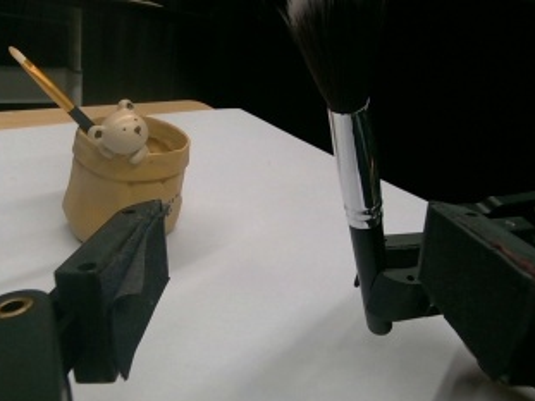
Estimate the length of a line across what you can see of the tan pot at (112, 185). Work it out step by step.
Real span ≈ 7.6 cm
Opposite edges: (69, 182), (182, 173)
Span in pixels = √((182 − 69)² + (182 − 173)²) = 113 px
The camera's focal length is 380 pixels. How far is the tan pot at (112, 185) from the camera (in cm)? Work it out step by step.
Distance = focal length × real span ÷ span in pixels = 380 × 7.6 ÷ 113 = 25.6 cm
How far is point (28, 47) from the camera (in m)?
1.459
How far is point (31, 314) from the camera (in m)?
0.061
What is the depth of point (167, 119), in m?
0.512
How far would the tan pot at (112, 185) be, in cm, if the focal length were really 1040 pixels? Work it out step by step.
Distance = focal length × real span ÷ span in pixels = 1040 × 7.6 ÷ 113 = 69.9 cm
